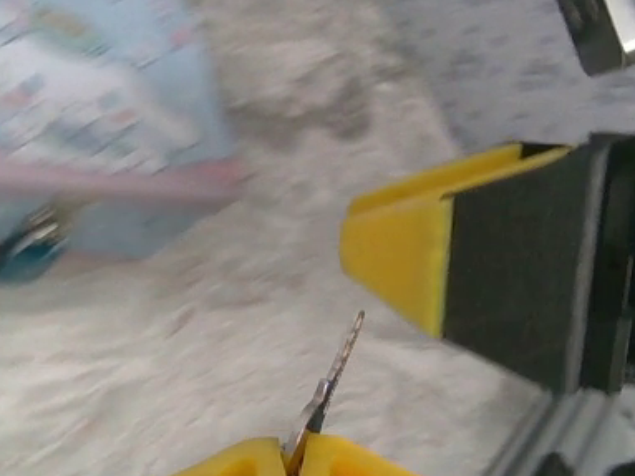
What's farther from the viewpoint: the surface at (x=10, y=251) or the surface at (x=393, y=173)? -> surface at (x=393, y=173)
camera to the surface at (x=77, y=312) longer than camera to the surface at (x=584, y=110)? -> No
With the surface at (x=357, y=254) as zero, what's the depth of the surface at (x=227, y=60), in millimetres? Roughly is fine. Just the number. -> 339
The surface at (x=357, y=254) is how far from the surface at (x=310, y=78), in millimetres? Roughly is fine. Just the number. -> 448
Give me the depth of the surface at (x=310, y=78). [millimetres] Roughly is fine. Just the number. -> 581
